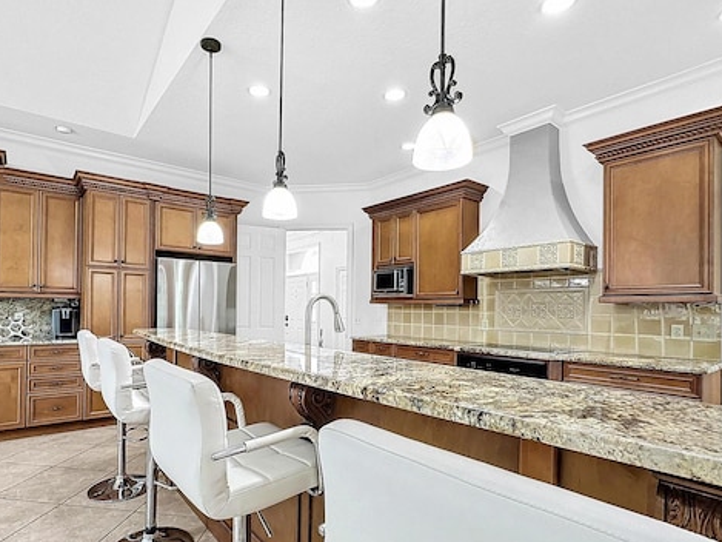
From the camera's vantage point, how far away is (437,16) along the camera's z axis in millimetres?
2564

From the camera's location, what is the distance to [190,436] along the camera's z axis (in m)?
1.08

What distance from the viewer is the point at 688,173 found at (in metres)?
3.05

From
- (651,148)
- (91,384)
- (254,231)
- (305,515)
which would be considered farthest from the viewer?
(254,231)

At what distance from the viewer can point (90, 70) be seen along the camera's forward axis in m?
3.48

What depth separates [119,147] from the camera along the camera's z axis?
4240 mm

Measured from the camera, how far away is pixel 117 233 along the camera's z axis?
3979 millimetres

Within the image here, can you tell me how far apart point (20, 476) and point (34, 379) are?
1.07m

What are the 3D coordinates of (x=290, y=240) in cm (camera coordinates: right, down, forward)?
(-146, -58, 857)

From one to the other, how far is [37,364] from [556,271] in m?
4.52

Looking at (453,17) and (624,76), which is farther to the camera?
(624,76)

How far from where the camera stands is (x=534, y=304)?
3.95 metres

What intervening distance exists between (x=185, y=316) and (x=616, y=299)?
375 cm

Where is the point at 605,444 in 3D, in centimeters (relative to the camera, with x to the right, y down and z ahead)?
(35, 25, 65)

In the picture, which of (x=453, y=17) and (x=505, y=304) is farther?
(x=505, y=304)

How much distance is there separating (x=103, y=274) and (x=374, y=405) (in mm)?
3613

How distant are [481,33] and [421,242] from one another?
83.5 inches

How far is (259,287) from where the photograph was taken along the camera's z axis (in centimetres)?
551

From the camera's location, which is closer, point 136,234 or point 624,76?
point 624,76

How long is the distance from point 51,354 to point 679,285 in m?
4.86

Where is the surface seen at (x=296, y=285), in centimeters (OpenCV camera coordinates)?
(-133, 31, 851)

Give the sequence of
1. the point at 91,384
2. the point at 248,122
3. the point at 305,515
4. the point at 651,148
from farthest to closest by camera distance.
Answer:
1. the point at 248,122
2. the point at 651,148
3. the point at 91,384
4. the point at 305,515

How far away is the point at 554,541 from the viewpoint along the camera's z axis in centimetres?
41
